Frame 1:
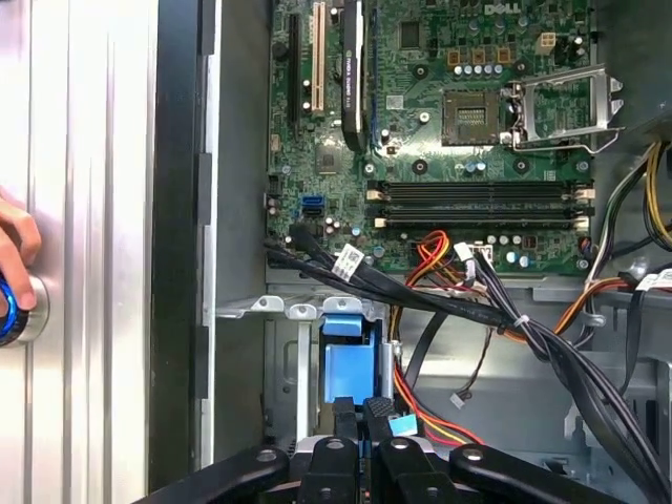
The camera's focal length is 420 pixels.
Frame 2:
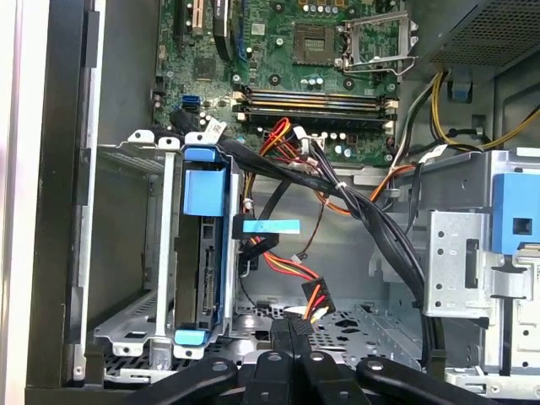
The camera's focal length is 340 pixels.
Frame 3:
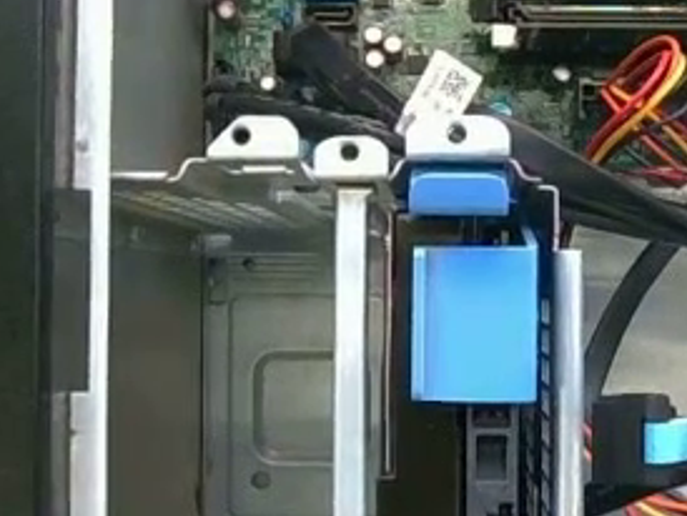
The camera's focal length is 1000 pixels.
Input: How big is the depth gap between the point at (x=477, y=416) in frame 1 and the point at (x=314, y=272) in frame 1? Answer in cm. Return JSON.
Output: {"answer_cm": 5.7}
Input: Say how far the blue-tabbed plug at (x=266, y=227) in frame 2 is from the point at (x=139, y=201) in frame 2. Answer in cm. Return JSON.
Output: {"answer_cm": 18.6}
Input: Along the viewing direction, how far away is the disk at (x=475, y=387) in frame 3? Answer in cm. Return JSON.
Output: {"answer_cm": 16.4}
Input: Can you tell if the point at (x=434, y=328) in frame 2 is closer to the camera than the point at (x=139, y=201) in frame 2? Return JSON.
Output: {"answer": true}
